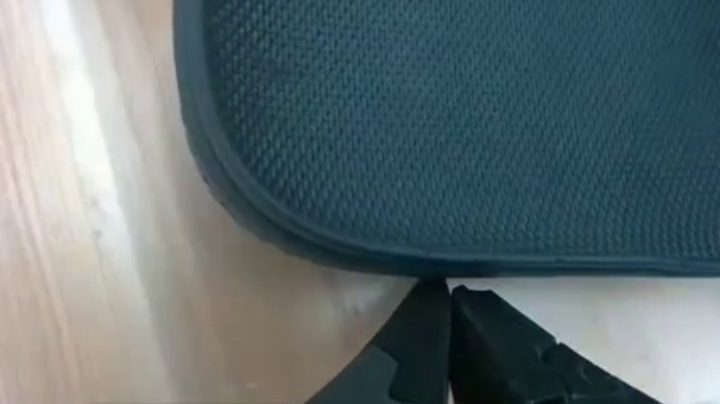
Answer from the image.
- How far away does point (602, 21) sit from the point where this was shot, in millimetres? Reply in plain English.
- Point (602, 21) has a depth from the camera of 121 mm.
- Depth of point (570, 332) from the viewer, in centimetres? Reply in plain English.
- The z-distance from the camera to point (570, 332) is 11.5 cm.
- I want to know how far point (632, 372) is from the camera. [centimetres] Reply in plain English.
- Point (632, 372) has a depth from the camera of 11.5 cm.
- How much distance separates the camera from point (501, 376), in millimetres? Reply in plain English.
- Point (501, 376) appears at a camera distance of 67 mm.
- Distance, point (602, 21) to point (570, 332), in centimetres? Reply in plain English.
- The real-world distance between point (602, 21) and point (570, 332) is approximately 7.0 cm.
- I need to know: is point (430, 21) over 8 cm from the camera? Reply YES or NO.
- YES.
